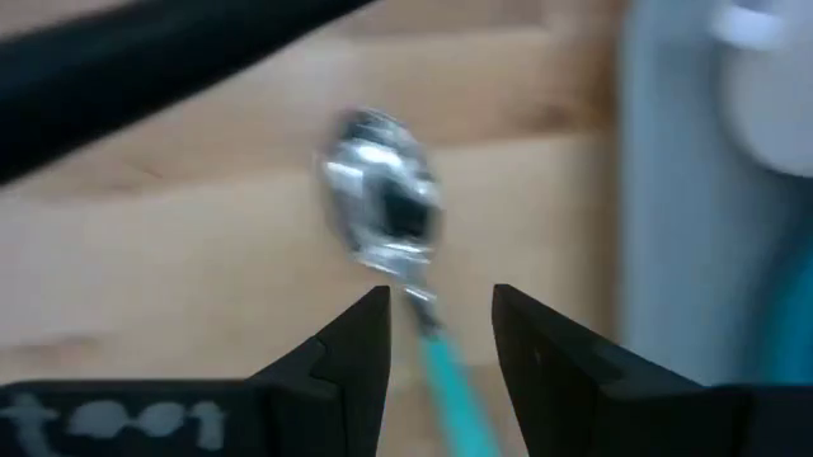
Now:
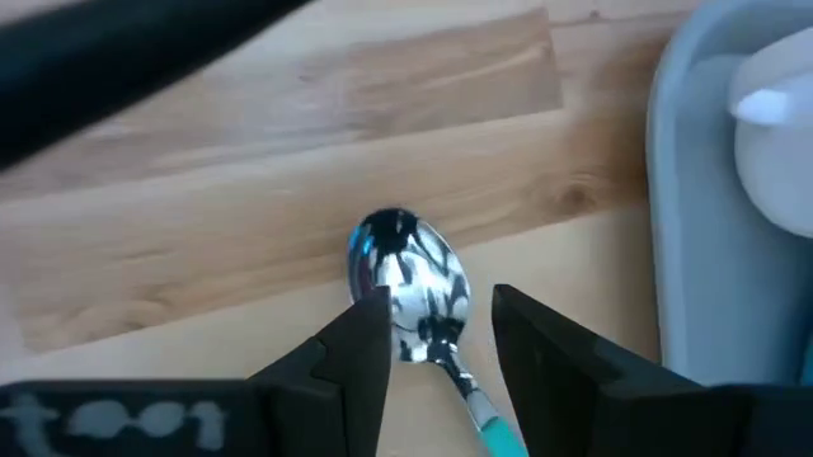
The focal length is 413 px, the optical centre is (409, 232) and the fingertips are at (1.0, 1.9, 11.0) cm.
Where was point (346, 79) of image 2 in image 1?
out of view
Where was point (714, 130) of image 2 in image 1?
[700, 58]
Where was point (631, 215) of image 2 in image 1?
[607, 138]
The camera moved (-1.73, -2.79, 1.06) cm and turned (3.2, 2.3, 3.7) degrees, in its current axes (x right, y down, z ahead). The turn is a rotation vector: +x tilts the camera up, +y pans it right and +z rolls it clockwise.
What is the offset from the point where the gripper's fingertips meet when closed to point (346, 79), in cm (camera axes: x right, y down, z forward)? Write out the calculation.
Match in image 1: out of view, so can't triangulate
Depth ≈ 14.1 cm
Right of the camera = (x − centre x) × depth / focal length = (346 − 409) × 14.1 / 413 = -2.2 cm
Down from the camera = (y − centre y) × depth / focal length = (79 − 232) × 14.1 / 413 = -5.2 cm
From the fingertips = (right, down, depth) − fingertips = (-2.2, -5.2, 14.1) − (1.0, 1.9, 11.0) = (-3.2, -7.1, 3.1) cm
Is that point where the fingertips would close? no
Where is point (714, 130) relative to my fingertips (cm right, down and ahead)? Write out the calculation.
Match in image 1: (700, 58)
Lens distortion: small
Without the rotation = (700, 58) rotated by (-3.2, -2.3, -3.7) degrees = (659, 72)
Parallax in y = 72 − 130 = -58 px
Pixels from centre = 72 − 232 = -160 px
Depth = (focal length × move down − pixels from centre × move ahead) / parallax = (413 × (-2.79) − (-160) × 1.06) / (-58) = (-1152.27 − (-169.6)) / (-58) = -982.67 / (-58) = 16.9 cm
Right of the camera ≈ 12.7 cm
Down from the camera ≈ -4.3 cm
From the fingertips = (right, down, depth) − fingertips = (12.7, -4.3, 16.9) − (1.0, 1.9, 11.0) = (11.7, -6.2, 5.9) cm
Is that point where the fingertips would close? no
